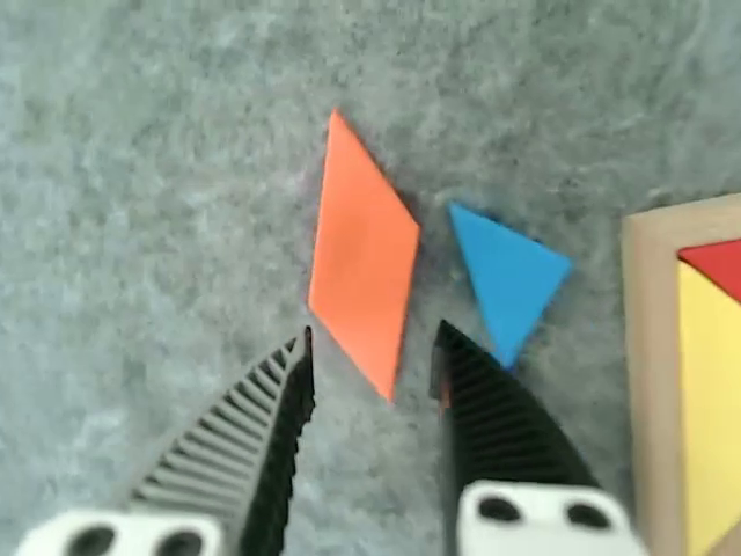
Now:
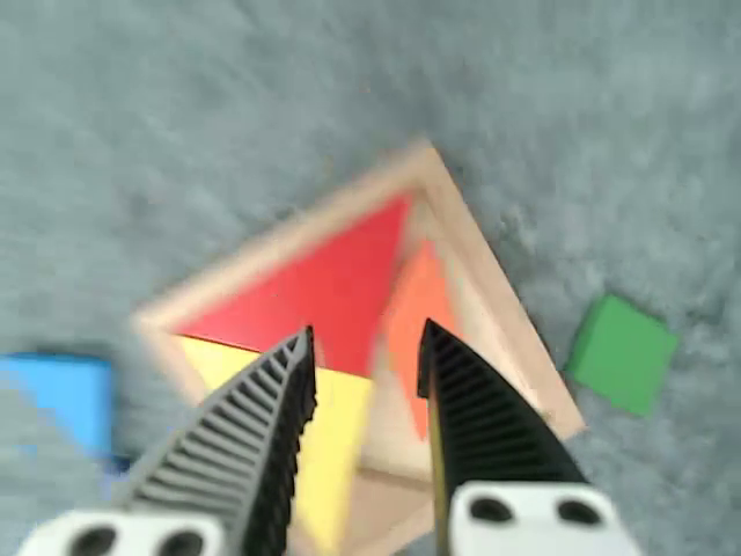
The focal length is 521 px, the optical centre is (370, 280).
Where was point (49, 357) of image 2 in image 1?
[501, 225]
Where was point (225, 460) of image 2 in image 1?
on the gripper
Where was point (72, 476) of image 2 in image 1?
hidden
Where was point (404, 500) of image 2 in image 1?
out of view
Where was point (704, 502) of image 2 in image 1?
out of view
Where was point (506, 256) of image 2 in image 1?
out of view
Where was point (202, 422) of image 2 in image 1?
on the gripper
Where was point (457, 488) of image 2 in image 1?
on the gripper
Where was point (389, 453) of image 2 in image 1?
out of view
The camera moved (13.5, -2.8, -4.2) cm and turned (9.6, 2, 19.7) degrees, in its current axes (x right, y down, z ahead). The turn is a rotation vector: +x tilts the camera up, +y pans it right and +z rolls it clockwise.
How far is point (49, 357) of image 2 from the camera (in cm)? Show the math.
Match in image 1: (501, 225)
Lens distortion: small
Corrected for the turn = (501, 225) rotated by (-9.6, -2, -19.7) degrees = (470, 274)
Shift in x = 470 - 49 = 421 px
Pixels from centre = 470 - 370 = 100 px
Depth = (focal length * move right - pixels from centre * move ahead) / shift = (521 * 13.5 - 100 * (-4.2)) / 421 = (7033.5 - (-420)) / 421 = 7453.5 / 421 = 17.7 cm
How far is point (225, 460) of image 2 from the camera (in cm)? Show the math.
Match in image 1: it moves with the camera, so can't triangulate
Depth ~ 8.6 cm
